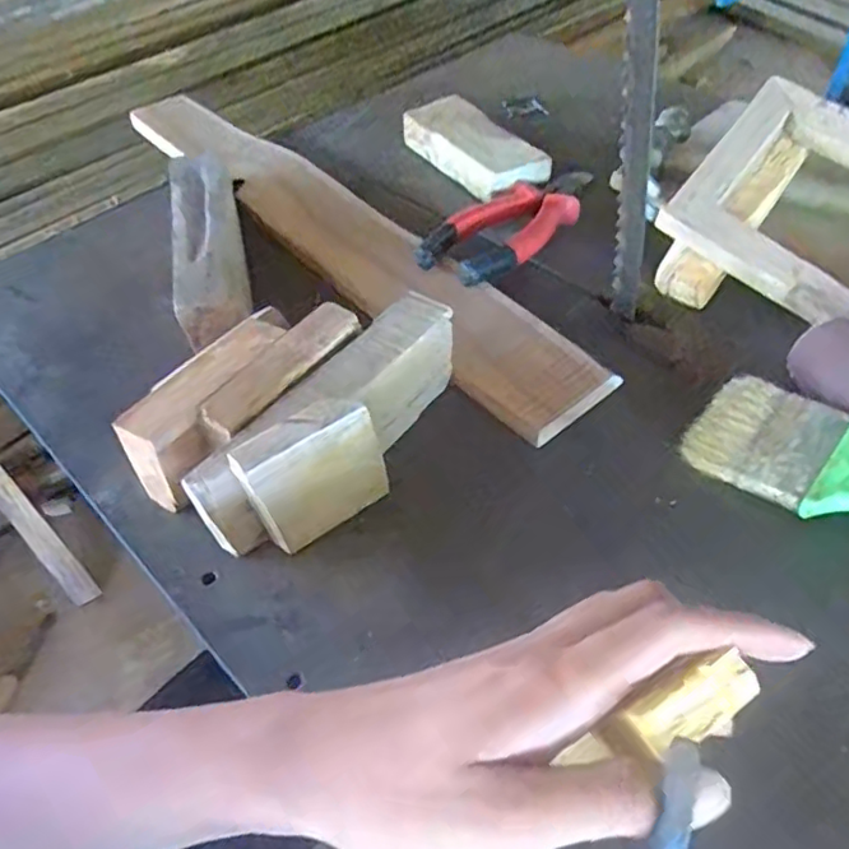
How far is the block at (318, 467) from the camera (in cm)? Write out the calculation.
Edges: (252, 508), (377, 436)
Physical size across the view ≈ 6.9 cm
Size in pixels = √((377 − 252)² + (508 − 436)²) = 144 px
Focal length ≈ 710 px
Distance = focal length × physical size / size in pixels = 710 × 6.9 / 144 = 34.0 cm
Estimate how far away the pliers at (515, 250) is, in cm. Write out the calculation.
Edges: (417, 263), (592, 176)
Physical size across the view ≈ 14.0 cm
Size in pixels = √((592 − 417)² + (263 − 176)²) = 195 px
Distance = focal length × physical size / size in pixels = 710 × 14.0 / 195 = 51.0 cm
